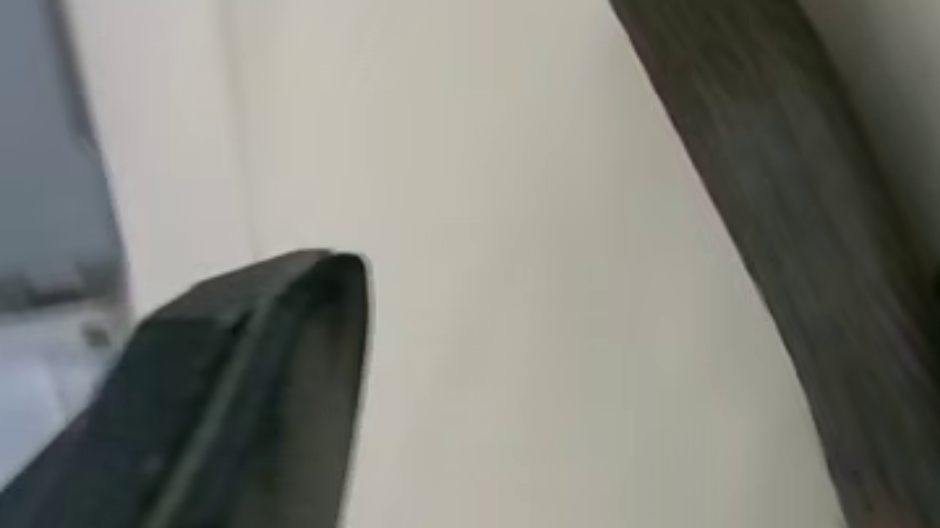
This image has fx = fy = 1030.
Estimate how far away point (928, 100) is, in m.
0.099
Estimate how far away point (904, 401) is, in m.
0.083
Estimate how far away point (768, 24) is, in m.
0.090
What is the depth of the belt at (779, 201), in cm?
8.9
